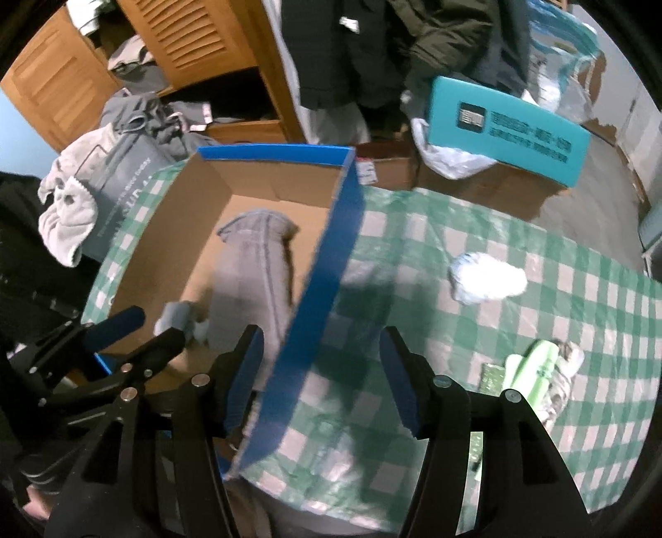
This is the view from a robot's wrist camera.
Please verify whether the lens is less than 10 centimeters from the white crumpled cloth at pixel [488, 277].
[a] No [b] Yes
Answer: a
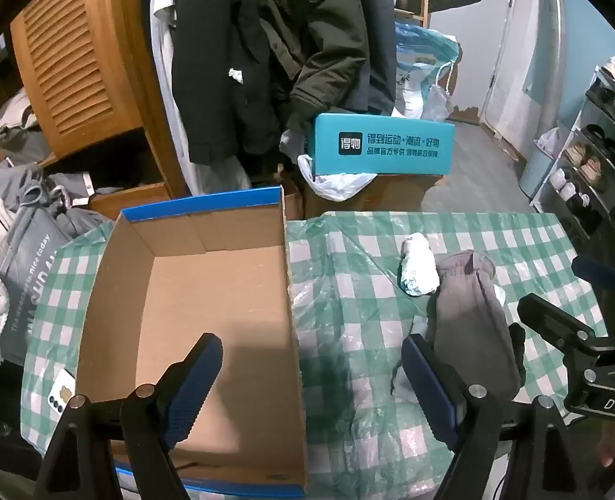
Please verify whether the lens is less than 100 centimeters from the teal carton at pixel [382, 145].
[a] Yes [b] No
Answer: a
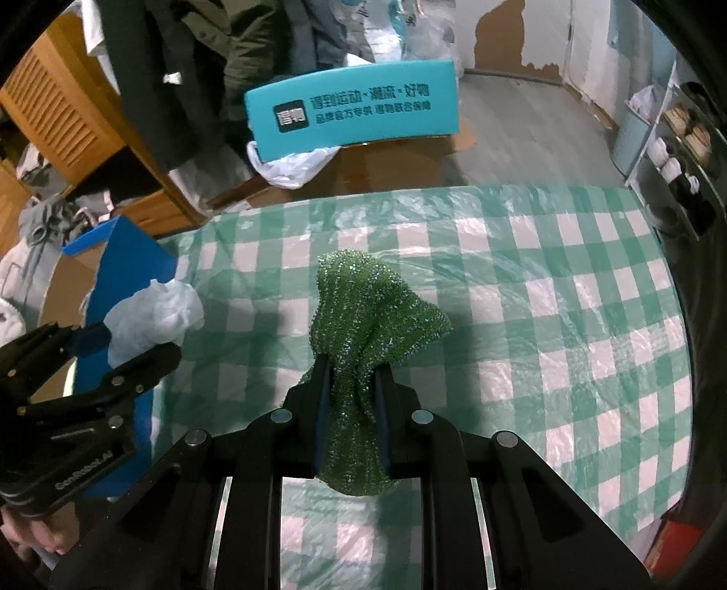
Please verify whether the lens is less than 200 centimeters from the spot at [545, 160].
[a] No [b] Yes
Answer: b
